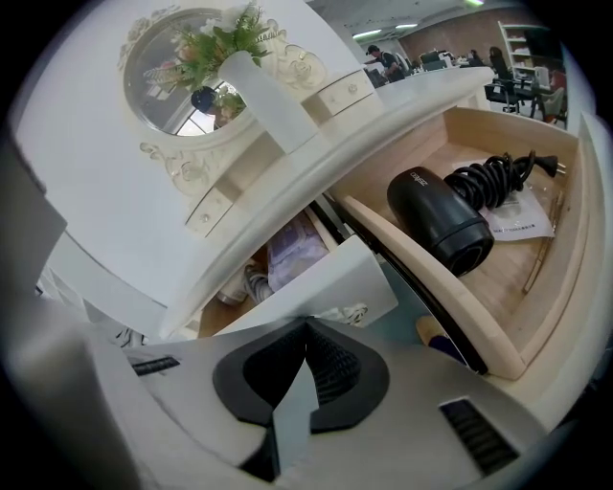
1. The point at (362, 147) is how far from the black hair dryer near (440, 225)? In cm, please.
Approximately 10.1 cm.
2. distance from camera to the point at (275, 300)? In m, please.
Approximately 0.112 m.
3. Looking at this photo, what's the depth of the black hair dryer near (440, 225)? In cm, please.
Approximately 9.1 cm.
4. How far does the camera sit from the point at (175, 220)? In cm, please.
Approximately 45.0 cm.
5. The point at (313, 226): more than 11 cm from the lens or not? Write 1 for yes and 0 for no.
1
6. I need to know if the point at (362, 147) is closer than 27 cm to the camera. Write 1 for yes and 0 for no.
1
